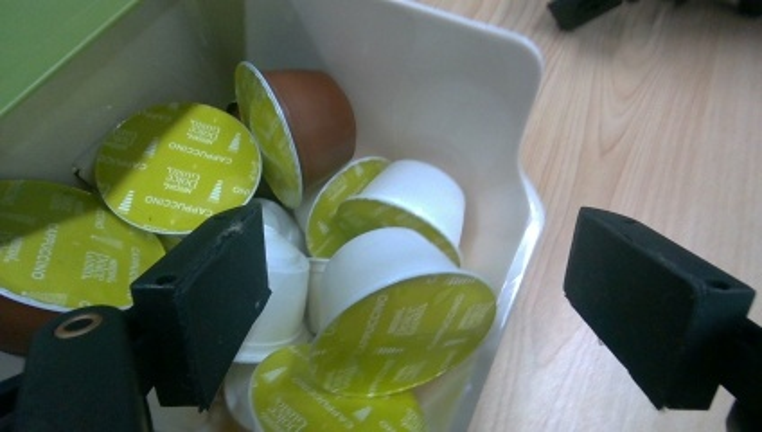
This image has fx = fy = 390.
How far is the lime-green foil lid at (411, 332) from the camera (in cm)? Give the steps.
True span ≈ 5.2 cm
Edge pixels: (320, 378), (491, 292)
Span in pixels = √((491 − 320)² + (378 − 292)²) = 191 px
Depth = focal length × true span / span in pixels = 390 × 5.2 / 191 = 10.6 cm
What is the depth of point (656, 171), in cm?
21.1
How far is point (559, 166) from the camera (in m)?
0.216
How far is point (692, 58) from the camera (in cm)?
24.9
